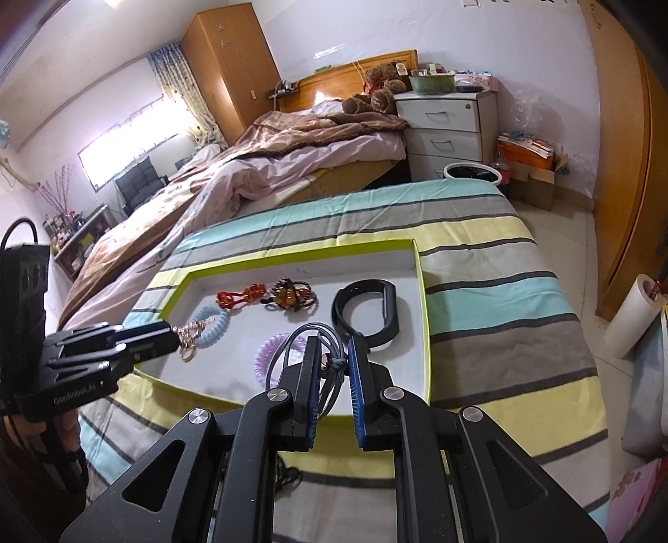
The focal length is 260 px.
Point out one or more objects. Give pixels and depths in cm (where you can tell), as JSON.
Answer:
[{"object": "grey cord necklace", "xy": [300, 346]}, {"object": "red-orange knotted ornament", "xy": [240, 294], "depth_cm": 27.0}, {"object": "black wristband", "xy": [367, 313], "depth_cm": 21.3}, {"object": "striped cloth", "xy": [501, 259], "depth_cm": 20.8}, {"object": "purple coil hair tie", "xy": [267, 351]}, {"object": "gold chain bracelet", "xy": [190, 338]}]

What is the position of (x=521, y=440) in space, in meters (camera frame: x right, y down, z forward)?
(0.117, 0.098, 0.102)

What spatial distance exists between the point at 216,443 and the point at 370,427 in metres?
0.05

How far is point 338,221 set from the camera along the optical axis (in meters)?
0.34

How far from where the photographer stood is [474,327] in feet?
0.56

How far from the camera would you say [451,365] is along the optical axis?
0.518 ft

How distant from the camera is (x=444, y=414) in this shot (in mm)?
70

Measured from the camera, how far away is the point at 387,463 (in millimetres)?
125

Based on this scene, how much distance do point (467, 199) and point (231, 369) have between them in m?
0.34

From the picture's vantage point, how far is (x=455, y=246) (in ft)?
0.78

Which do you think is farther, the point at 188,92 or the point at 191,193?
the point at 188,92

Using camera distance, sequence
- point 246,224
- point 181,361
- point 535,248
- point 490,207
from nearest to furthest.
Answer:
point 535,248 → point 181,361 → point 490,207 → point 246,224

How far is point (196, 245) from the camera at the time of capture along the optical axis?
436mm

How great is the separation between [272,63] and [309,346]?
2.74 m

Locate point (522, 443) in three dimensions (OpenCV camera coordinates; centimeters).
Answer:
(11.7, 10.0, 10.0)

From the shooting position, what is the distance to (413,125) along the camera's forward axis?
97.5 centimetres

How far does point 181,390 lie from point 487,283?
0.28m

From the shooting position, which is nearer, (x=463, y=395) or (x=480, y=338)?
(x=463, y=395)
